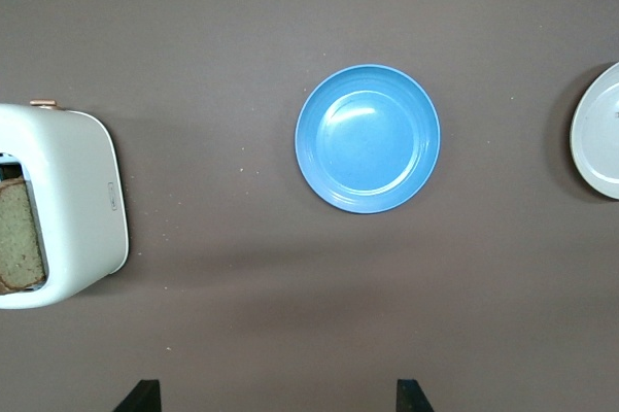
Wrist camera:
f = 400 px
Operator: Which vertical line of a 3x3 composition grid lies farther from the white toaster: left or right? Return JSON.
Robot: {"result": "right"}
Operator: Suppose the white toaster gets bumped leftward in the photo. Does that move it toward the centre? Return JSON.
Robot: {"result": "no"}
